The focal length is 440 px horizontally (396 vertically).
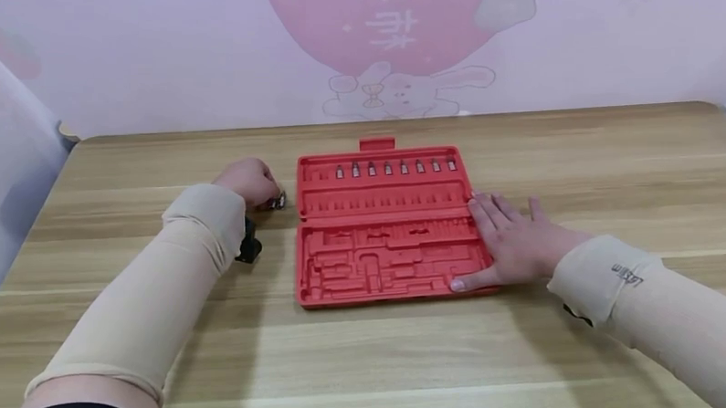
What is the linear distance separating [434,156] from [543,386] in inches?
13.49

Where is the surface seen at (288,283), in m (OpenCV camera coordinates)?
(-0.087, 0.103, 0.515)

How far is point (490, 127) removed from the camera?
2.235 feet

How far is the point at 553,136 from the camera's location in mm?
664

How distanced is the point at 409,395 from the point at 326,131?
1.452ft

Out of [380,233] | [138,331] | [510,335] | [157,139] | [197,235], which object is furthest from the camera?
[157,139]

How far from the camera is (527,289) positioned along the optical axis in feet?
1.613

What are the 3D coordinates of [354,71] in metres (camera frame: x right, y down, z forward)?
(-0.011, -0.198, 0.596)

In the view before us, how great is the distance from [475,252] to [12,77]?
64.8 cm

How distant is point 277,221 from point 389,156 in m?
0.186

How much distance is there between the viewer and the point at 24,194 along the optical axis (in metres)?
0.587

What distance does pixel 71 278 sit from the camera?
53.3 cm

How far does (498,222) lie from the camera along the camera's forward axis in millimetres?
521

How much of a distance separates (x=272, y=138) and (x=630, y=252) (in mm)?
521

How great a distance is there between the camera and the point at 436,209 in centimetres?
56.4

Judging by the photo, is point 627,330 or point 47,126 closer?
point 627,330

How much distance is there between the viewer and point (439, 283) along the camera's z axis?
491mm

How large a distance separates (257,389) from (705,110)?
79.2cm

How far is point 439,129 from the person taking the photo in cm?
68.1

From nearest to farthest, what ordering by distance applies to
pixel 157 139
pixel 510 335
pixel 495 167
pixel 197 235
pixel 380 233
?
pixel 197 235 < pixel 510 335 < pixel 380 233 < pixel 495 167 < pixel 157 139

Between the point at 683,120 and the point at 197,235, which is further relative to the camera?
the point at 683,120

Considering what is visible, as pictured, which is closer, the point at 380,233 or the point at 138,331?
the point at 138,331

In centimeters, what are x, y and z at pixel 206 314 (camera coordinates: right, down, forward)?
(-17.4, 13.7, 49.4)
